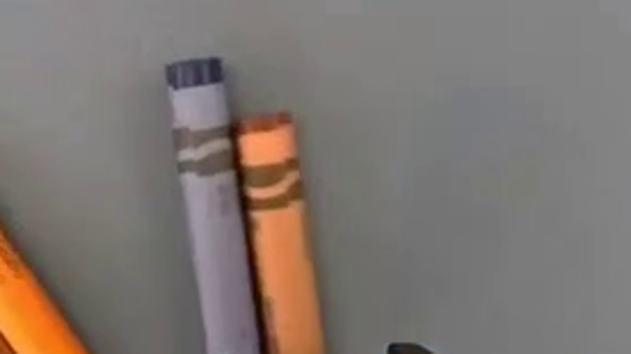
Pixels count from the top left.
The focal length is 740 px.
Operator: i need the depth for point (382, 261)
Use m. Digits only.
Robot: 0.11
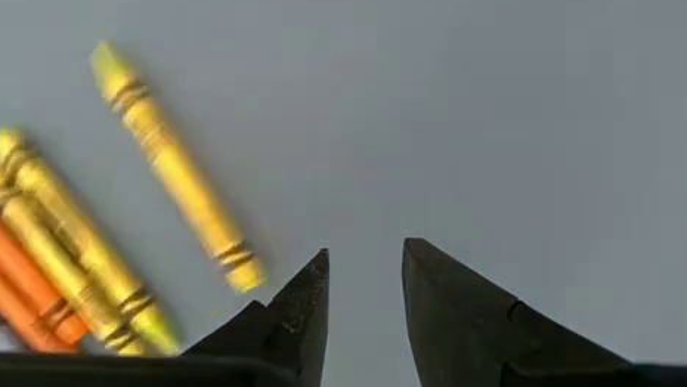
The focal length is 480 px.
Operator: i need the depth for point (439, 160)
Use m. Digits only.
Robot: 0.16
